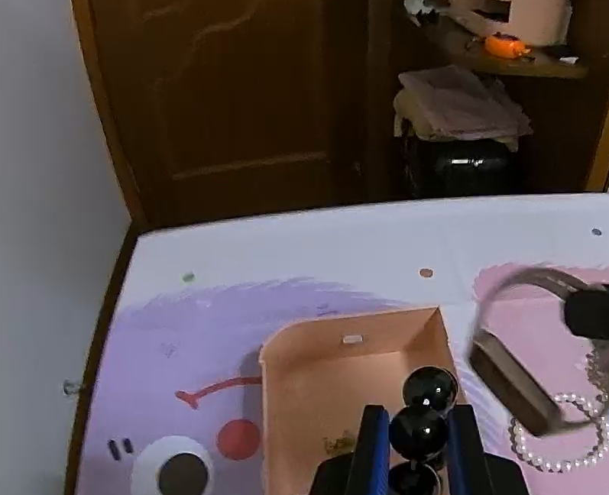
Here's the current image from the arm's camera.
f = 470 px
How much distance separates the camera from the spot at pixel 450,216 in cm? approx. 49.0 centimeters
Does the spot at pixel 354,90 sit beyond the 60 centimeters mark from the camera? yes
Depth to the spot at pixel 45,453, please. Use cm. approx. 85.9 centimeters
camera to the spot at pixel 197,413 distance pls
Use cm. approx. 33.9 centimeters
